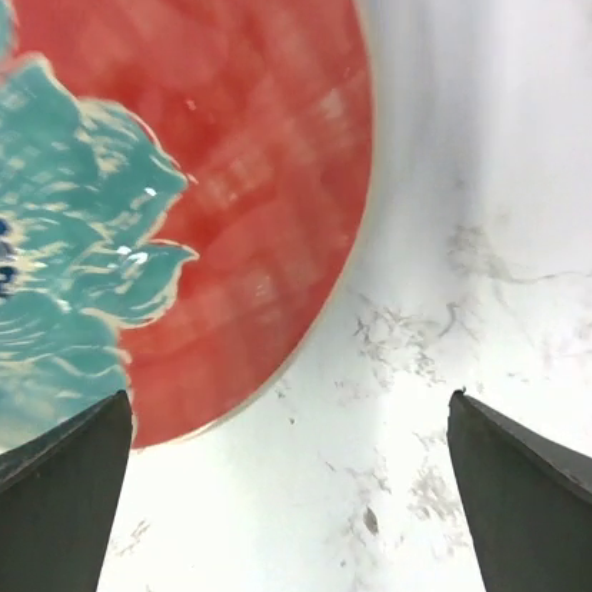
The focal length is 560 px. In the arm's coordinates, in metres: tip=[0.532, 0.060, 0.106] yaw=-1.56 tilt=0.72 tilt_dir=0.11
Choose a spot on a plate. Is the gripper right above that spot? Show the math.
Plate: pixel (105, 183)
Going straight down, the gripper lands at: (306, 352)
Offset right in the image: about -0.066 m
Offset up in the image: about 0.065 m
Image right, in the arm's axes = (cos(yaw), sin(yaw)) = (cos(-1.56), sin(-1.56)) = (0.011, -1.000)
Image up, in the arm's axes = (-sin(yaw), cos(yaw)) = (1.000, 0.011)
Move = offset right * image right + offset up * image up = -0.066 * (0.011, -1.000) + 0.065 * (1.000, 0.011) = (0.064, 0.067) m
New position = tip + move = (0.532, 0.060) + (0.064, 0.067) = (0.596, 0.127) m
Length of the move = sqrt(0.064^2 + 0.067^2) = 0.093 m
Lined up (within 0.02 m)? 0.093 >= 0.02, so no
